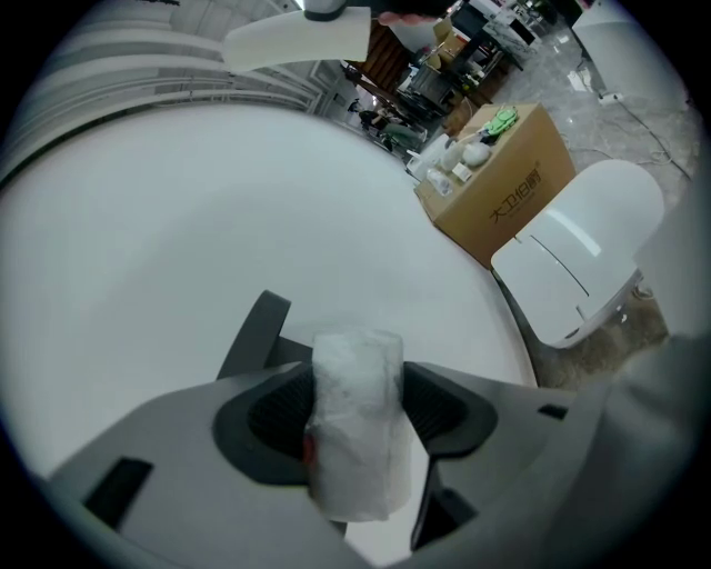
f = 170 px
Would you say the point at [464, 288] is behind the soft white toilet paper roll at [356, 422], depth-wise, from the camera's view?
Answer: Yes
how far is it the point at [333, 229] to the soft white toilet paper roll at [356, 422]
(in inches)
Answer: 12.6
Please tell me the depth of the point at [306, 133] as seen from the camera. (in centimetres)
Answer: 80.9
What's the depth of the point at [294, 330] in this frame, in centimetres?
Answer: 18.1
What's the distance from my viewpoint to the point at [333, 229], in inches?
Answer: 13.0
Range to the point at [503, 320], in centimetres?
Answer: 57.0
